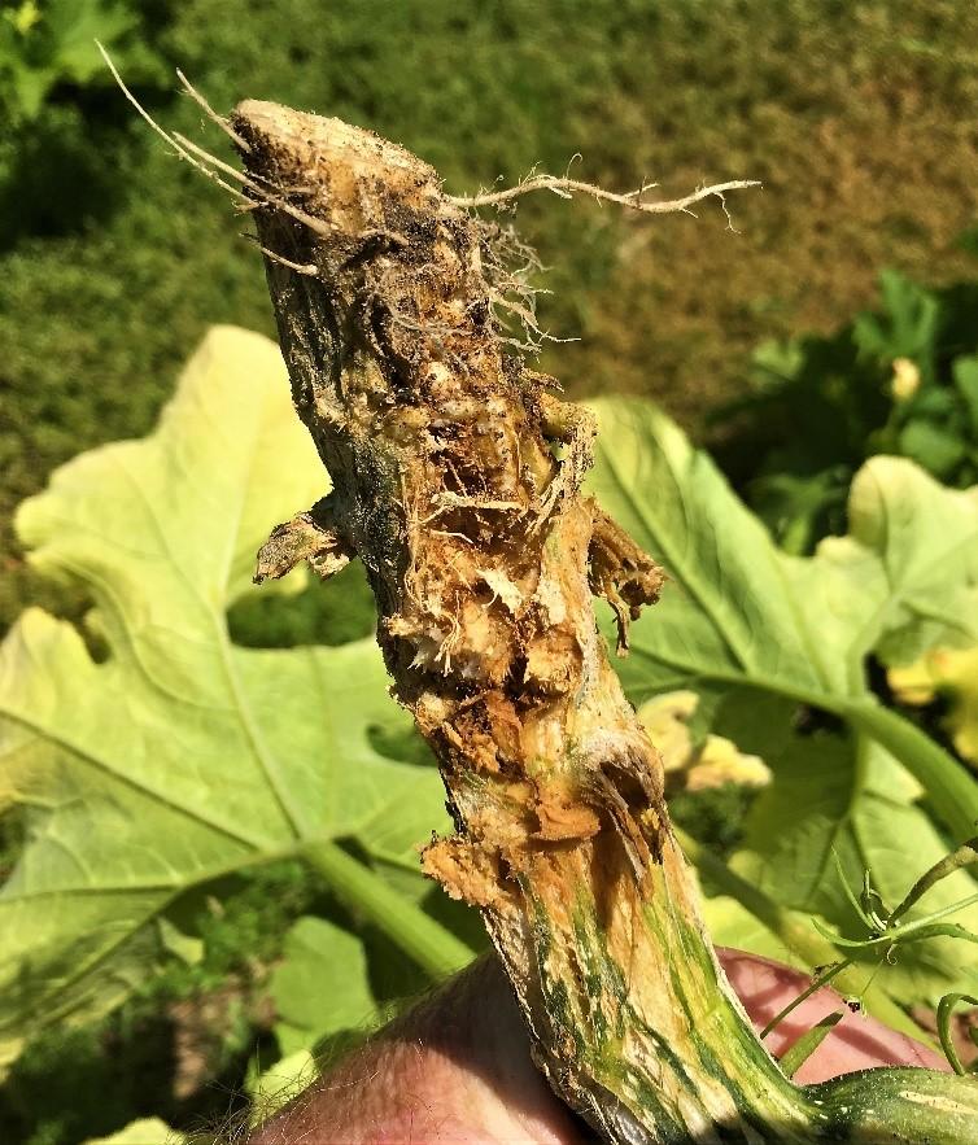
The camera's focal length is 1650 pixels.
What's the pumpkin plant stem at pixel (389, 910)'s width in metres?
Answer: 0.013 metres
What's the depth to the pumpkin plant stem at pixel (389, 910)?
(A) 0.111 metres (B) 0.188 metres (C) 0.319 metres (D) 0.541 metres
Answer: D
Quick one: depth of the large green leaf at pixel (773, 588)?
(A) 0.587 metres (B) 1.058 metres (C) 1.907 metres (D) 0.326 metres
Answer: A
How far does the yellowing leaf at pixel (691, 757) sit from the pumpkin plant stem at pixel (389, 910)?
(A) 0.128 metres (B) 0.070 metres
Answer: A
